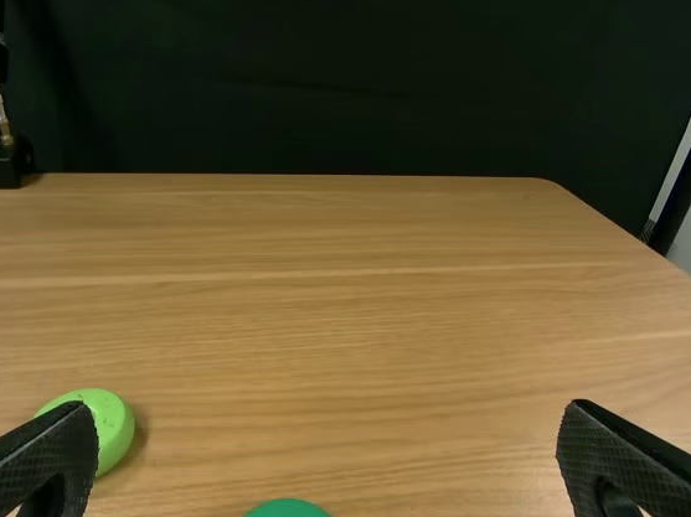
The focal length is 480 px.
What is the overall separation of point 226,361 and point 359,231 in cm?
22.6

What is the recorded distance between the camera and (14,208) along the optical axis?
1.551ft

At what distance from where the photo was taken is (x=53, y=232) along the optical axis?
44.1 cm

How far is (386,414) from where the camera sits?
30.2 centimetres

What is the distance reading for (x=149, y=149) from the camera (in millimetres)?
666

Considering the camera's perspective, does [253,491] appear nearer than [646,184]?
Yes

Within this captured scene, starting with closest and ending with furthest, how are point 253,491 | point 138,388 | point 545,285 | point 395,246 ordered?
point 253,491
point 138,388
point 545,285
point 395,246

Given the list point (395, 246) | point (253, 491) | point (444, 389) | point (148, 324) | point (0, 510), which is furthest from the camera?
point (395, 246)

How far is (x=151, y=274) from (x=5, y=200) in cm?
22.6

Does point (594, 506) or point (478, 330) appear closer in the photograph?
point (594, 506)

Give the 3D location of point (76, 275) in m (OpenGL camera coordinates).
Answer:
(-0.224, -0.015, -0.389)

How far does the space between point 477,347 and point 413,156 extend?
0.43m

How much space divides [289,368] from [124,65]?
500 millimetres

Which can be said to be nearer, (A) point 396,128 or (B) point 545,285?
(B) point 545,285

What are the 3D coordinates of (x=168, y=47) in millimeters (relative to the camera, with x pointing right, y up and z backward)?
(-230, 274, -608)

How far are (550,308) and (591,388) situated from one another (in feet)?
0.30

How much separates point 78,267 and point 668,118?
861 mm

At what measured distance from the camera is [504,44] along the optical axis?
0.68m

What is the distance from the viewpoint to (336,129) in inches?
27.48

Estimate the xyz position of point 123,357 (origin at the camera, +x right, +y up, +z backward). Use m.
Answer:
(-0.149, -0.067, -0.317)

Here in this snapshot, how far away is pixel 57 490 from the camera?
0.08m

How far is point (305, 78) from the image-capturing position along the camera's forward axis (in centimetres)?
65.6

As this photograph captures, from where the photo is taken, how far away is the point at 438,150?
740 mm
